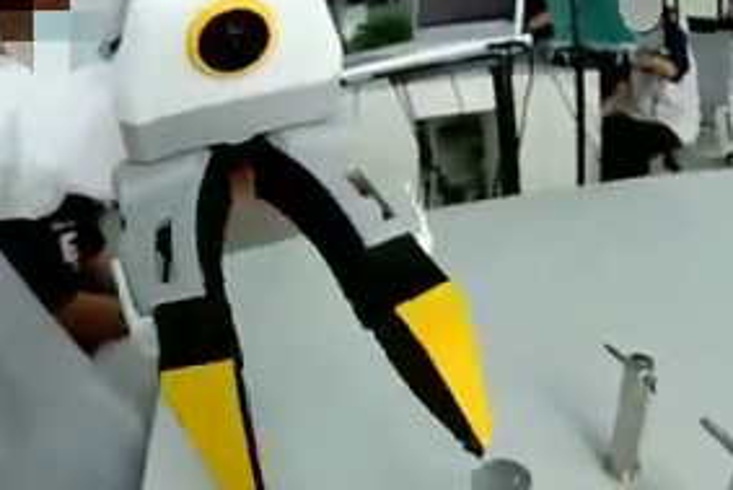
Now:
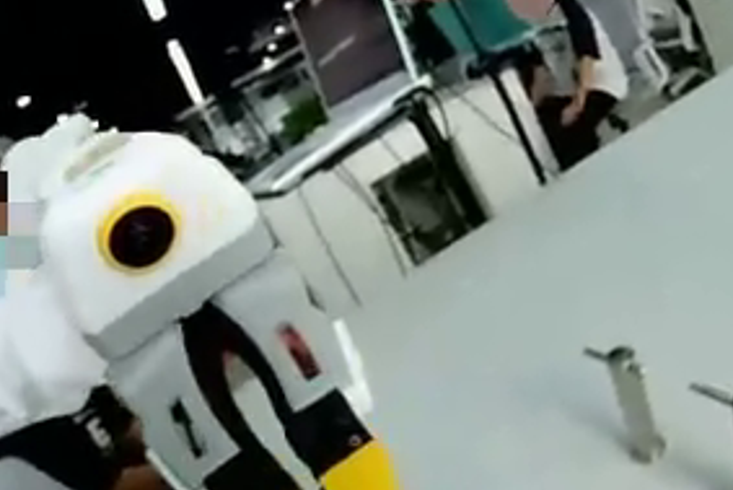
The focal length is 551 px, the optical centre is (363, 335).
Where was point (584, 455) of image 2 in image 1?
[556, 445]
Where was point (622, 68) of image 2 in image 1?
[698, 118]
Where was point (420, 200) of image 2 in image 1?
[457, 155]
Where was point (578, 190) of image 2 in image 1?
[629, 200]
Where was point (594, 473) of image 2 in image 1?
[561, 466]
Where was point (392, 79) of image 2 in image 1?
[493, 24]
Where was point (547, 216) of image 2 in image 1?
[592, 209]
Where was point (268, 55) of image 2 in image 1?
out of view
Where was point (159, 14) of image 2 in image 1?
out of view
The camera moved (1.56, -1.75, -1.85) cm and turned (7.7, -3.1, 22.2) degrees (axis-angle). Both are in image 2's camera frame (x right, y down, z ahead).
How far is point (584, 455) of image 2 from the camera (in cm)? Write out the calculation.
Same point in image 1: (556, 445)
Lens distortion: too large to triangulate
Estimated depth ~ 26.8 cm
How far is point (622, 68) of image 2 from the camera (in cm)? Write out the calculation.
Same point in image 1: (698, 118)
Lens distortion: too large to triangulate
Estimated depth ~ 207.5 cm
